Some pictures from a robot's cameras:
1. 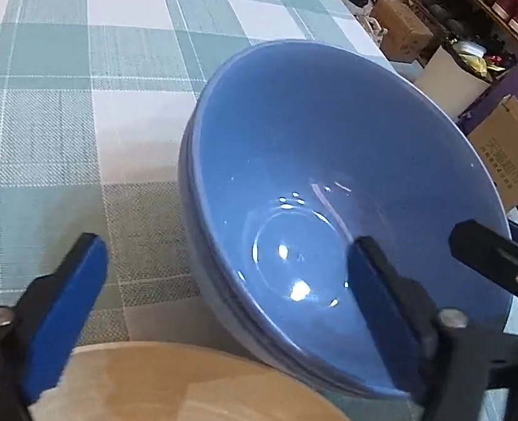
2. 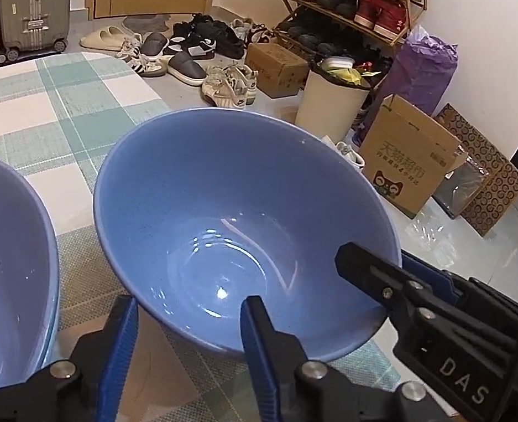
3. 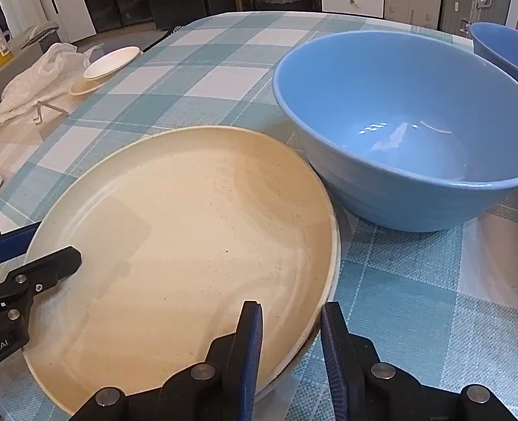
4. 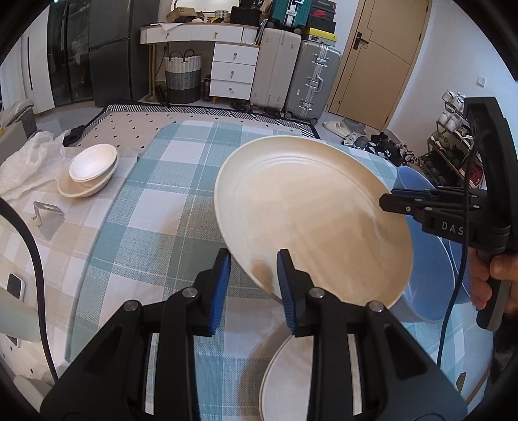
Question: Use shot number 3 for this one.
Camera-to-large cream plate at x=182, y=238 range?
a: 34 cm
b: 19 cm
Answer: b

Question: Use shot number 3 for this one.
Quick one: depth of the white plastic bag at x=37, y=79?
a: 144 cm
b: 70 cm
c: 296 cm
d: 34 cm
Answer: b

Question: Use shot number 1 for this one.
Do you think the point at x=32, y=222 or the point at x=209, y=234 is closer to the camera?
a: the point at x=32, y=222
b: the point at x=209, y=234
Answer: b

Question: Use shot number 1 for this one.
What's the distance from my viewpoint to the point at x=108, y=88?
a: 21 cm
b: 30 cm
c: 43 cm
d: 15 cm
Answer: b

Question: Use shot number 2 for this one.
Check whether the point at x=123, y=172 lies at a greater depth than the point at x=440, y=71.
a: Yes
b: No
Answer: b

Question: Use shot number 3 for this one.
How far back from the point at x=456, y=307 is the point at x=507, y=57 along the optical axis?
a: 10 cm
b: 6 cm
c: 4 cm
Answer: a

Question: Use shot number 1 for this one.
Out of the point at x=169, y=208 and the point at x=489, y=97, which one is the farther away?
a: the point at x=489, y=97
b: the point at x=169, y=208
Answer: a

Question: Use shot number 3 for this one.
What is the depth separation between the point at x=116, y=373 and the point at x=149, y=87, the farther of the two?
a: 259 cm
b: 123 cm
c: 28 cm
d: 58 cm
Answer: c

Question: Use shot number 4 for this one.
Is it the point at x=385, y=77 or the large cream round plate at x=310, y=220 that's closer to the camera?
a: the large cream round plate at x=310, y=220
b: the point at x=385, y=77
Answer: a

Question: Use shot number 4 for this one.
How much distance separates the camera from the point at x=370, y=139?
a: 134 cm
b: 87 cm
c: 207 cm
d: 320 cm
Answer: c

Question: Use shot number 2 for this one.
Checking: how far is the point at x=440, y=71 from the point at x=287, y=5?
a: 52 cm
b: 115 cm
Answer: b

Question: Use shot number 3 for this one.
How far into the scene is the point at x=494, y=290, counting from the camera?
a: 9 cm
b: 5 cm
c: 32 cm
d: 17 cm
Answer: d

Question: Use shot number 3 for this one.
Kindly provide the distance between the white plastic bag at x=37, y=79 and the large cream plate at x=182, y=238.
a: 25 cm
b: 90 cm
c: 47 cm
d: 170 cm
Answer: b

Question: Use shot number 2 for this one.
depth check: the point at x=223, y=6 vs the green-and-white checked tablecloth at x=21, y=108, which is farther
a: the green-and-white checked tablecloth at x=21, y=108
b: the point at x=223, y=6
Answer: b

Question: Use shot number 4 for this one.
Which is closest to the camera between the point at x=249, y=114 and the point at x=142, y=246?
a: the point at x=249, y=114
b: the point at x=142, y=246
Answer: b

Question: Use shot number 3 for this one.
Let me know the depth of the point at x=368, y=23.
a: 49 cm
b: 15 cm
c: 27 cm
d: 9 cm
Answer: a

